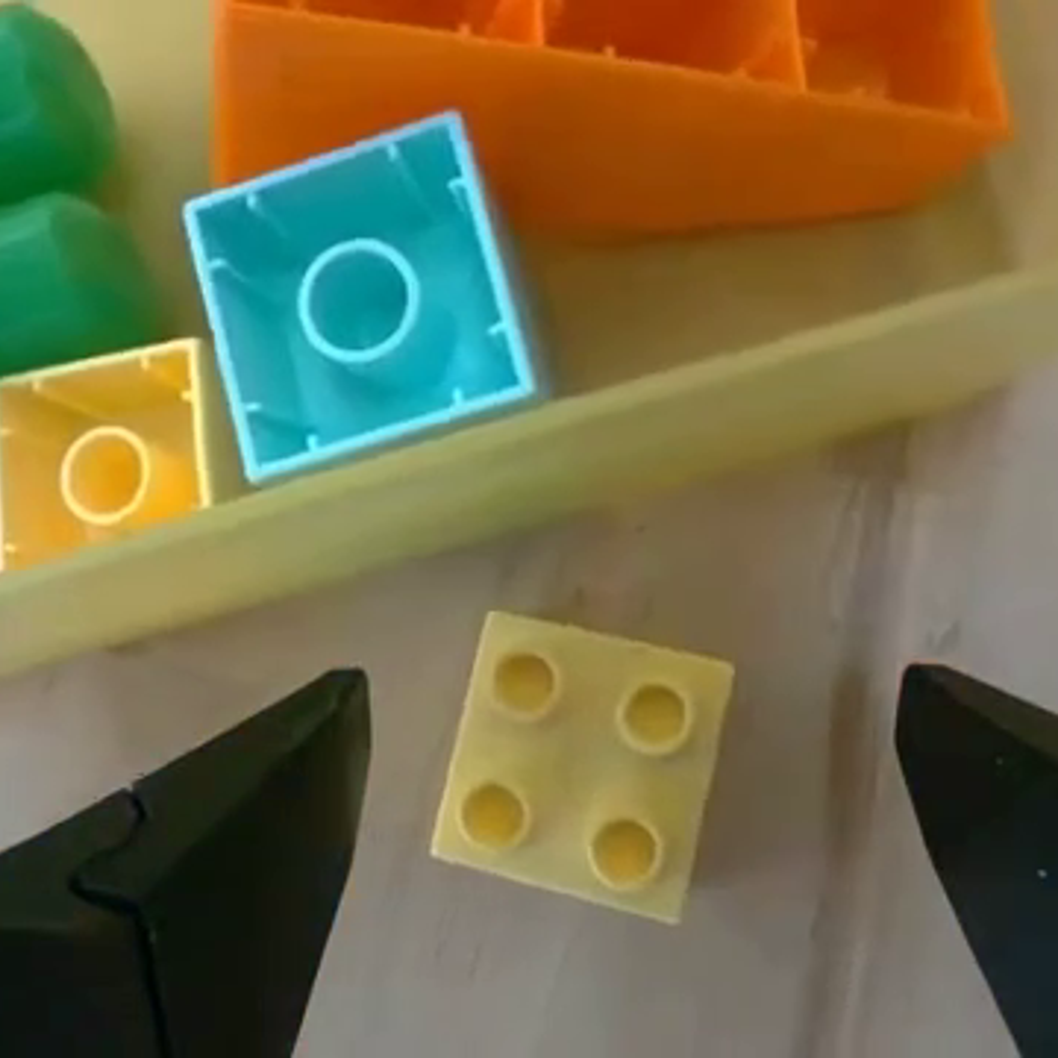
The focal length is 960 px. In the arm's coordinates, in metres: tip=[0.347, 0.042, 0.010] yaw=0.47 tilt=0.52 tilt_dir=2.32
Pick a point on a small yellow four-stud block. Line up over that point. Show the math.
Small yellow four-stud block: pixel (583, 753)
Going straight down, the gripper lands at: (643, 702)
Error right in the picture ≈ -0.007 m
Error up in the picture ≈ -0.007 m
Picture right, in the arm's axes = (cos(yaw), sin(yaw)) = (cos(0.47), sin(0.47)) = (0.892, 0.453)
Picture up, in the arm's axes = (-sin(yaw), cos(yaw)) = (-0.453, 0.892)
Move = error right × picture right + error up × picture up = -0.007 × (0.892, 0.453) + (-0.007) × (-0.453, 0.892) = (-0.003, -0.009) m
Target = tip + move = (0.347, 0.042) + (-0.003, -0.009) = (0.344, 0.033) m
Length of the move = √((-0.003)² + (-0.009)²) = 0.009 m
Lined up before the move (within 0.02 m)? 0.009 < 0.02, so yes
